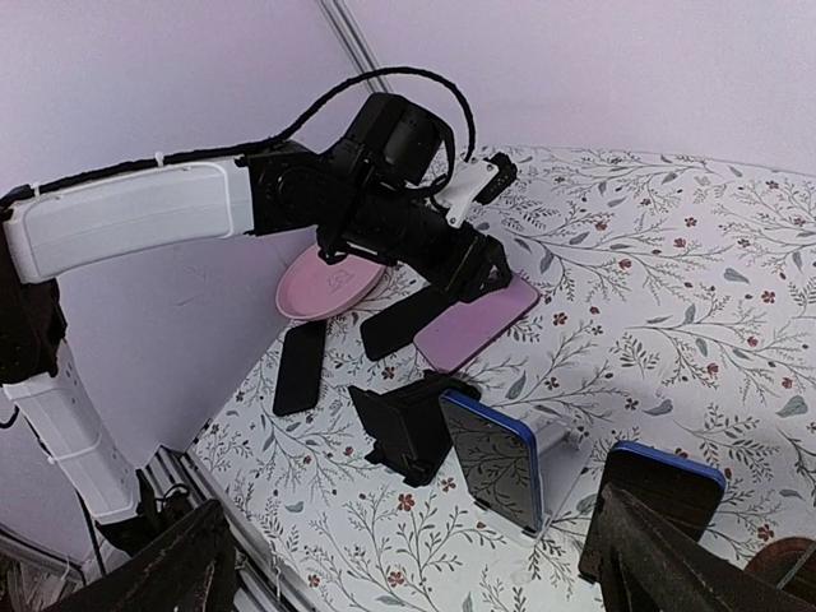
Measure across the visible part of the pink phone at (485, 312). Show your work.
Real size ≈ 14.6 cm
Opposite edges: (427, 359), (524, 282)
Apparent size = √((524 − 427)² + (359 − 282)²) = 124 px
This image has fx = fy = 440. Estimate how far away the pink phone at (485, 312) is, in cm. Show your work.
Depth = focal length × real size / apparent size = 440 × 14.6 / 124 = 51.8 cm
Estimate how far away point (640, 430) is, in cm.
33.6
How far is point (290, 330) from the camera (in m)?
0.638
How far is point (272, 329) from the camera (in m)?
0.733
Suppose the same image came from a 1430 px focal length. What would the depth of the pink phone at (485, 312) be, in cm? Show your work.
Depth = focal length × real size / apparent size = 1430 × 14.6 / 124 = 168.4 cm
